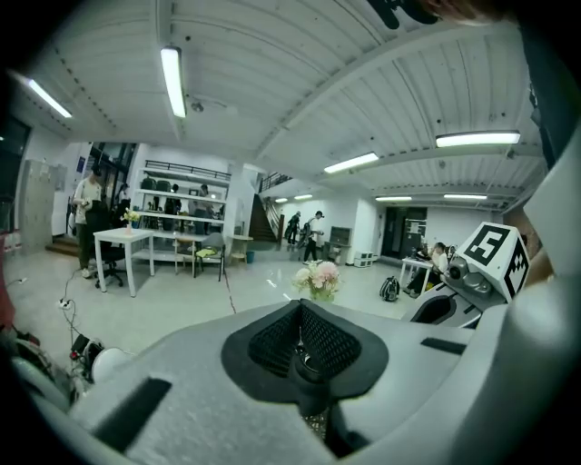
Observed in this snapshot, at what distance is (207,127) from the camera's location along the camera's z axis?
2.081 metres

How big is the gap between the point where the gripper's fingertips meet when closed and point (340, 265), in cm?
460.0

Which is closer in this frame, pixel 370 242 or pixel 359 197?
pixel 359 197

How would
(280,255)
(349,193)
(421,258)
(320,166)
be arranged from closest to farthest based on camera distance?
(421,258), (320,166), (280,255), (349,193)

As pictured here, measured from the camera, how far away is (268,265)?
337.9 cm

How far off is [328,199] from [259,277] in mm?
3869

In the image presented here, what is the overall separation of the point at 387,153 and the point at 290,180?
10.790 ft

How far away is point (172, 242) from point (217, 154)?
2.431 metres

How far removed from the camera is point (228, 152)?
2883 millimetres

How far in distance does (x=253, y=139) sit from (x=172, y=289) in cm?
314.7

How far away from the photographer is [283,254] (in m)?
4.049

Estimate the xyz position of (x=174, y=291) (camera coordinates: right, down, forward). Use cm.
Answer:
(-166.0, 80.4, 145.3)

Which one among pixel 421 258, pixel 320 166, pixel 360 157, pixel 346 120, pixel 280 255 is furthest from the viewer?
pixel 280 255

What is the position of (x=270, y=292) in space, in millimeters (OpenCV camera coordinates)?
(-395, 948, 2049)

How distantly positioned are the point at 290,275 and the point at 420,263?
2.690m

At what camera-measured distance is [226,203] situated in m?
2.813

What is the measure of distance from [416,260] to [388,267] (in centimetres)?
268.5

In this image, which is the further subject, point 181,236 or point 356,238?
point 356,238

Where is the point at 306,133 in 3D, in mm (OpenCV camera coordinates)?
(208, -1848, 2206)

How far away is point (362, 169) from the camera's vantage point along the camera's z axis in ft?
9.412

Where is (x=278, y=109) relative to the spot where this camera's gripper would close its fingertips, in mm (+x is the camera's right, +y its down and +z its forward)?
(-267, -1951, 1569)

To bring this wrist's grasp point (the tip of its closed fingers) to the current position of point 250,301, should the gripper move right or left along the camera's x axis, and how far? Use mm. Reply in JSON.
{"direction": "left", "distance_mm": 618}

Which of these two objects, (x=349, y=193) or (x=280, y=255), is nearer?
(x=280, y=255)

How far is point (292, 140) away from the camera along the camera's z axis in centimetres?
248.7

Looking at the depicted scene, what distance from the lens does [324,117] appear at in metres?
1.738

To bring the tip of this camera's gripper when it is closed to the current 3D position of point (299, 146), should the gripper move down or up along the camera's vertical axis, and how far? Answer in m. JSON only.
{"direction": "up", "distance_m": 1.935}

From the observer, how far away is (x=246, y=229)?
5.154 meters
